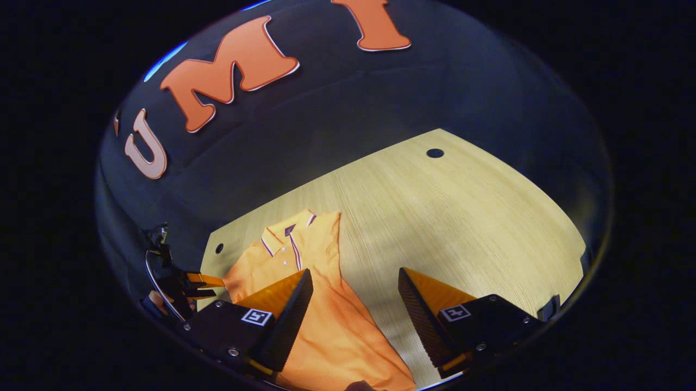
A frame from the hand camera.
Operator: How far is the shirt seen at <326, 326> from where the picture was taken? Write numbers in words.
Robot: nine inches
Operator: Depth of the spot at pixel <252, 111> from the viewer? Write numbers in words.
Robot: thirteen inches
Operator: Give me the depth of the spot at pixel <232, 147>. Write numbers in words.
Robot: sixteen inches
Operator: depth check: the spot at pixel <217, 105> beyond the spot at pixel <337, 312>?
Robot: yes
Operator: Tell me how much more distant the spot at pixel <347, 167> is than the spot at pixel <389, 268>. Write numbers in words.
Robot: eleven inches
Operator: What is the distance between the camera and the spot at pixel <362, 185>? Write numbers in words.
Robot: nineteen inches
